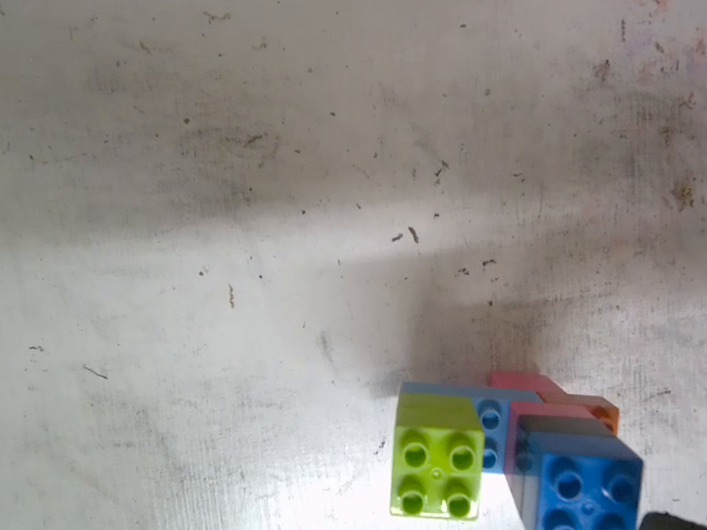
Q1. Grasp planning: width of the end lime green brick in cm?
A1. 3.4

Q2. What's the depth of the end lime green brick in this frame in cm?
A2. 17.7

